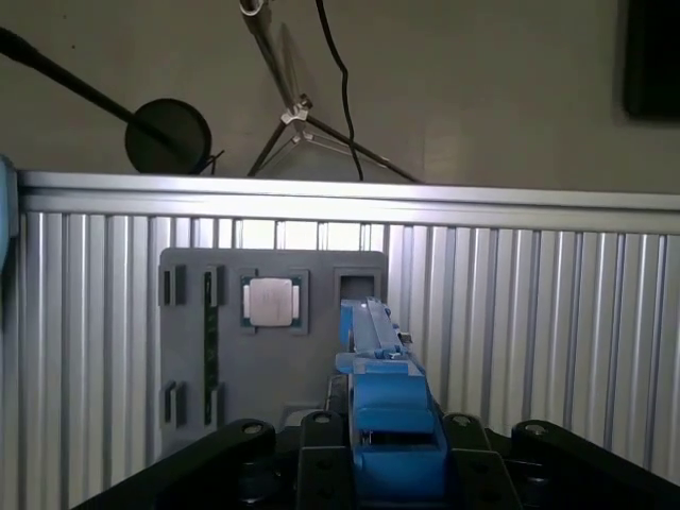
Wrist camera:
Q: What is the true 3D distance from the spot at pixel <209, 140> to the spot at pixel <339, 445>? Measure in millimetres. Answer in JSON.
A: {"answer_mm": 1181}
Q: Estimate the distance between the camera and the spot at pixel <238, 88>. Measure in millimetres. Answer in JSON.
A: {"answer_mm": 1171}
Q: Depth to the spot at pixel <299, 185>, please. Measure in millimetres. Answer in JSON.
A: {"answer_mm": 384}
